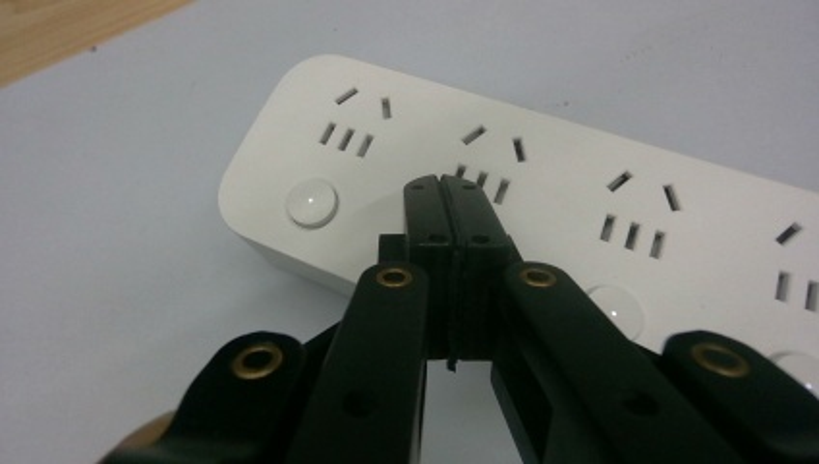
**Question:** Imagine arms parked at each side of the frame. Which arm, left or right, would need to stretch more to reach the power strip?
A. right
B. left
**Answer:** B

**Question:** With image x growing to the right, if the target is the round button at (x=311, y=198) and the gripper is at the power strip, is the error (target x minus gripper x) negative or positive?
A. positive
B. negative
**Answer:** B

